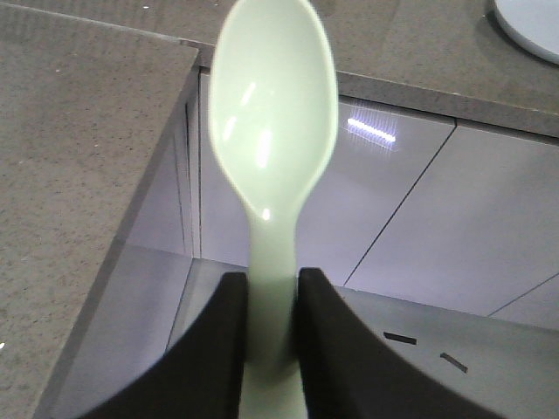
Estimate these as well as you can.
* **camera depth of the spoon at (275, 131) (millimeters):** 137
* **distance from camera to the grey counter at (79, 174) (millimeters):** 458
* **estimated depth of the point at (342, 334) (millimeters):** 84
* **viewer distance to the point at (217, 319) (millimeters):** 89
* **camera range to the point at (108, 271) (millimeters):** 425
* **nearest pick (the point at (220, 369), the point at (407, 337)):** point at (220, 369)
